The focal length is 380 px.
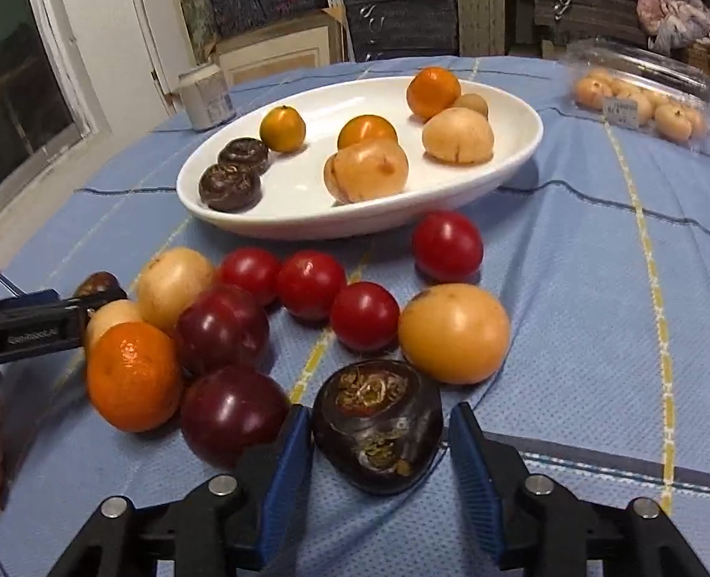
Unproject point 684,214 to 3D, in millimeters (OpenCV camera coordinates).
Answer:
(216, -56, 173)

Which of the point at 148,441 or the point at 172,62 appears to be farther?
the point at 172,62

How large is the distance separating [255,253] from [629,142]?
1.047ft

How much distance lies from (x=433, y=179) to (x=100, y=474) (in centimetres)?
24.5

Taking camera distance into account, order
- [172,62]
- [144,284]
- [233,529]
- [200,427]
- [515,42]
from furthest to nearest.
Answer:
[172,62] → [515,42] → [144,284] → [200,427] → [233,529]

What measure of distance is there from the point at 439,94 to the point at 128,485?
324 millimetres

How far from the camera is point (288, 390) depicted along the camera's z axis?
0.146 metres

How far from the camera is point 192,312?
0.451 ft

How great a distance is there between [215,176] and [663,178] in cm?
32.1

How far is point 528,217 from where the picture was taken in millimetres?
192

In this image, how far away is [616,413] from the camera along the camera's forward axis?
10.8 cm

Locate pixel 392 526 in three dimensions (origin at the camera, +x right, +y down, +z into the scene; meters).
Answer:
(0.011, 0.074, 0.100)

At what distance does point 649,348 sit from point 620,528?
0.327 feet

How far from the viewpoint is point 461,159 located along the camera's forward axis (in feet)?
0.724

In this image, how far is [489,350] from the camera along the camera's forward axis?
4.68 inches

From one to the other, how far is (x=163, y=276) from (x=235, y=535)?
0.133 m

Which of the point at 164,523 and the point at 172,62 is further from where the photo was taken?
the point at 172,62

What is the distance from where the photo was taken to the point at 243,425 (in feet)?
0.352

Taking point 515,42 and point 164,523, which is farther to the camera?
point 515,42

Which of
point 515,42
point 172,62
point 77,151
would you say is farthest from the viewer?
point 172,62

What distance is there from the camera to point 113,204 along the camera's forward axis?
0.351 metres

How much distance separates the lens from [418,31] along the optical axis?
1.087m

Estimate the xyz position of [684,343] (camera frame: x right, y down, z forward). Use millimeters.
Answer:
(146, 21, 117)
